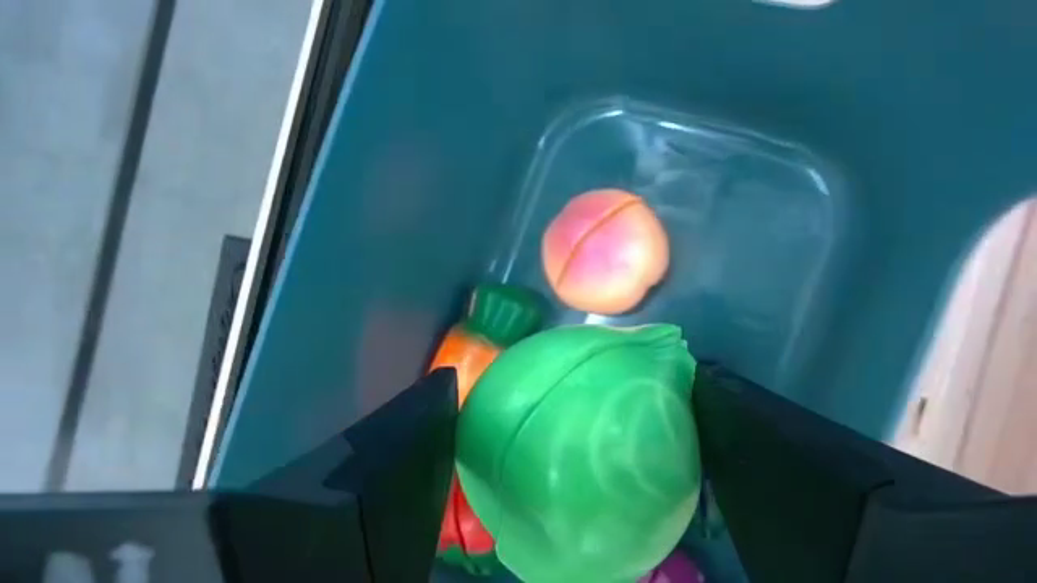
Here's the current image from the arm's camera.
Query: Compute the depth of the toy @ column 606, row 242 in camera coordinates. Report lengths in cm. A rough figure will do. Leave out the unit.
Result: 21
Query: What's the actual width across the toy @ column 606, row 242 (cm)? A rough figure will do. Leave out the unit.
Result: 5
